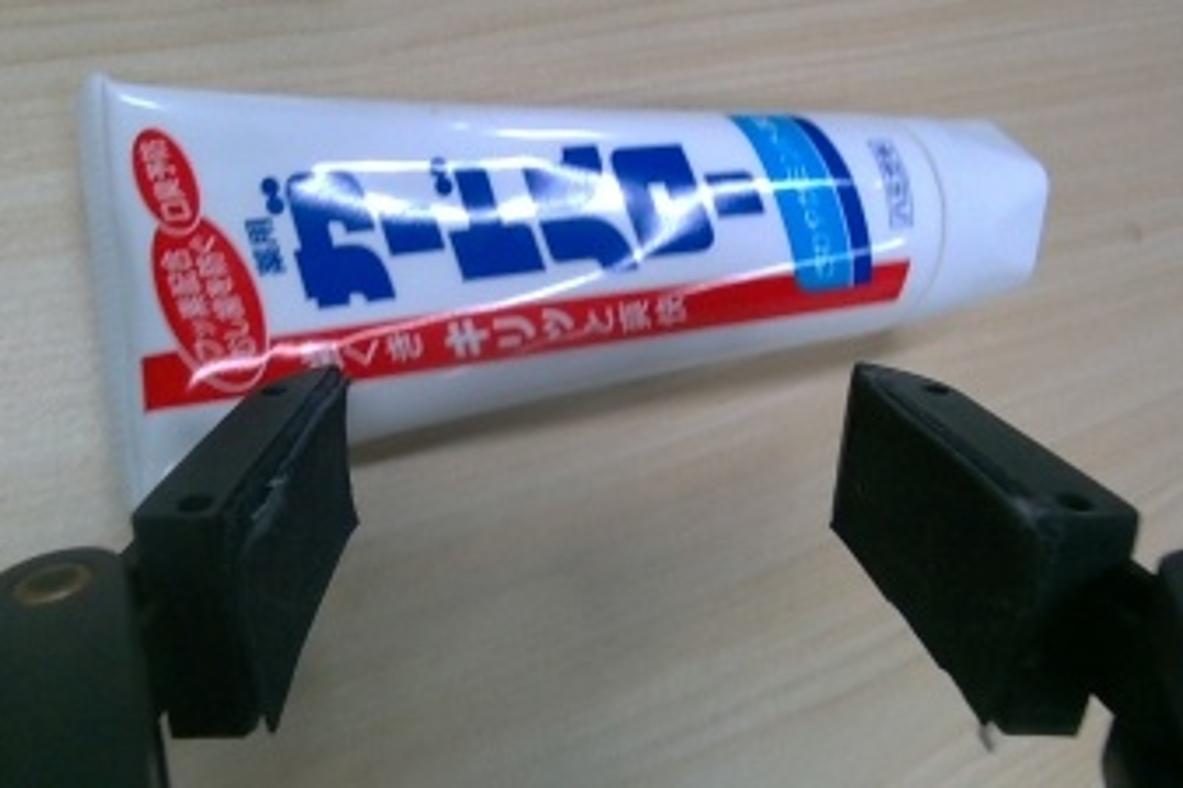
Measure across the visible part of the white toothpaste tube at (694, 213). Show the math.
Actual size ≈ 15.9 cm
Endpoints: (104, 290), (1042, 169)
Apparent size = √((1042 − 104)² + (290 − 169)²) = 946 px
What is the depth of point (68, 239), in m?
0.117
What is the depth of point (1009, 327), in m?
0.184
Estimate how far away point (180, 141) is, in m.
0.109
